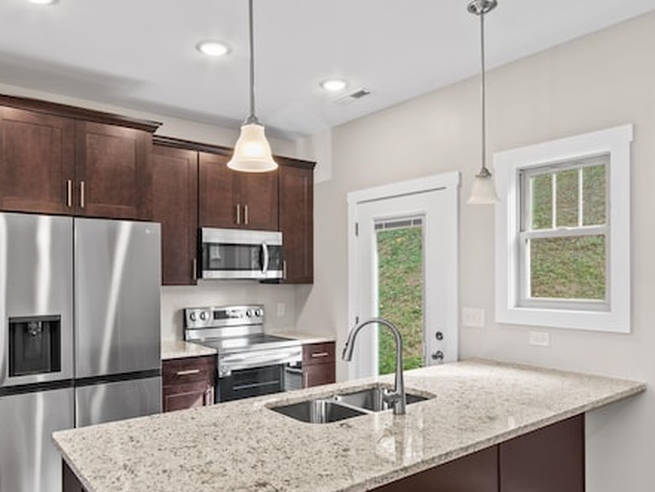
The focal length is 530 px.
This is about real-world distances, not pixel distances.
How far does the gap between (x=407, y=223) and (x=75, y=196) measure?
86.5 inches

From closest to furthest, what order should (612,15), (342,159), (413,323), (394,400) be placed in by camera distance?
(394,400), (612,15), (413,323), (342,159)

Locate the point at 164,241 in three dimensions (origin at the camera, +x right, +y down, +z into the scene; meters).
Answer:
(-1.20, -0.03, 3.86)

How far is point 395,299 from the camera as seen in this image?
389cm

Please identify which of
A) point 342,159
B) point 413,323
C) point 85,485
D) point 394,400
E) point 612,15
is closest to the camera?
point 85,485

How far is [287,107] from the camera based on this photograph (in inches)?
159

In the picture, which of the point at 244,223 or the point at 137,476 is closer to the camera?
the point at 137,476

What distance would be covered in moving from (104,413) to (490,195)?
8.25 feet

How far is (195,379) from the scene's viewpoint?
3.59 meters

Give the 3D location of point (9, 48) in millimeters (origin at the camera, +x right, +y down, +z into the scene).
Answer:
(-1759, -1090, 2932)

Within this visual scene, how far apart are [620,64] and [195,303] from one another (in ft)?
10.8

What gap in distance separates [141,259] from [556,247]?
97.7 inches

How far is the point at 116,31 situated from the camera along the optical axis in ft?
9.09

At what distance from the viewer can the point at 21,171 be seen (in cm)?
302

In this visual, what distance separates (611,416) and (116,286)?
2.84 meters

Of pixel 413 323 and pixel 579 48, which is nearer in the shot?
pixel 579 48

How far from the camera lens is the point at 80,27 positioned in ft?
8.89

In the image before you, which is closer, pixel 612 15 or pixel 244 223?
pixel 612 15

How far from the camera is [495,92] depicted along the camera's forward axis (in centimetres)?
331

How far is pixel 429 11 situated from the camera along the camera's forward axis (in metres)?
2.61

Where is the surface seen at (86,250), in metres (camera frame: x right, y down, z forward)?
(-1.42, 0.03, 3.08)

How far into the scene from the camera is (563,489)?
2.66 meters

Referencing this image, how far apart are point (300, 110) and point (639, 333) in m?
2.71
